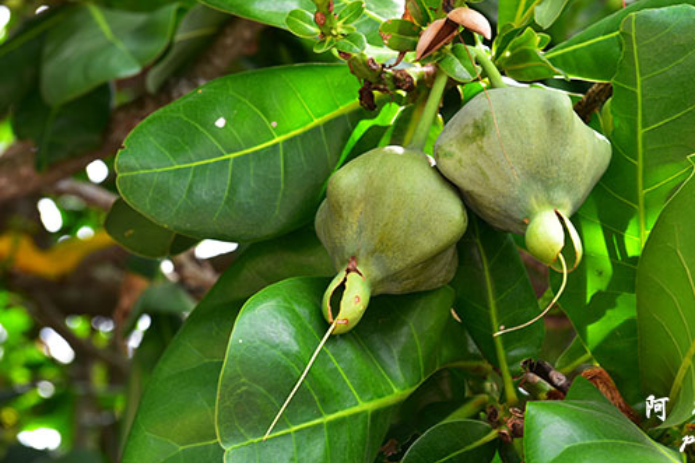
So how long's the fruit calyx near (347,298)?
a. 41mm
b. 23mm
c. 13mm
a
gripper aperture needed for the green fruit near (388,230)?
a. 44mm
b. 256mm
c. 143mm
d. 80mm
d
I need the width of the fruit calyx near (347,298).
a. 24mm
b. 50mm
a
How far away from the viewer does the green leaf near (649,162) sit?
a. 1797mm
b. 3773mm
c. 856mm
c
